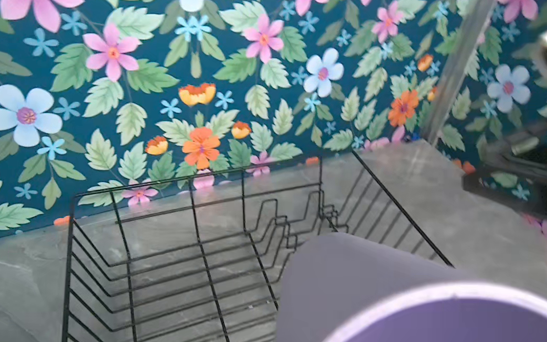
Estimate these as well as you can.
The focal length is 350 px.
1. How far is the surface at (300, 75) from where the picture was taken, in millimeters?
676
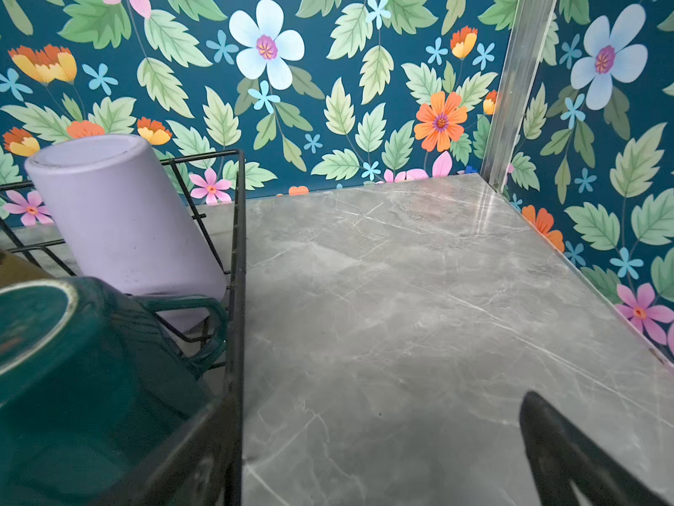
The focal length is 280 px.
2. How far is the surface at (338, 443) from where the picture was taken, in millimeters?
199
